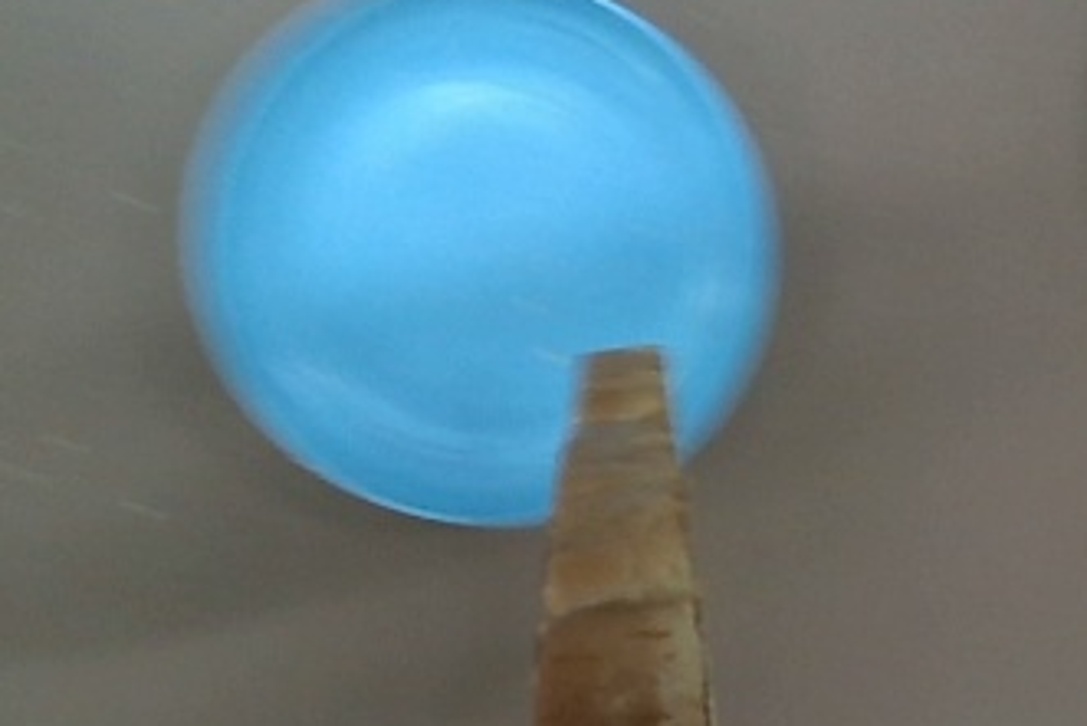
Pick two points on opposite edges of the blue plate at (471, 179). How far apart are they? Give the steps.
True size ≈ 20.5 cm
Edges: (216, 358), (742, 118)
Apparent size = √((742 - 216)² + (358 - 118)²) = 578 px
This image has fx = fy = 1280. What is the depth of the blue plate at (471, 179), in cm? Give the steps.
Distance = focal length × true size / apparent size = 1280 × 20.5 / 578 = 45.4 cm
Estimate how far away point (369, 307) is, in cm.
46.7
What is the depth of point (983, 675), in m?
0.578
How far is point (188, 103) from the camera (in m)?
0.441
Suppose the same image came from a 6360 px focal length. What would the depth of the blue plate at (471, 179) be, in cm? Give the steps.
Distance = focal length × true size / apparent size = 6360 × 20.5 / 578 = 225.6 cm
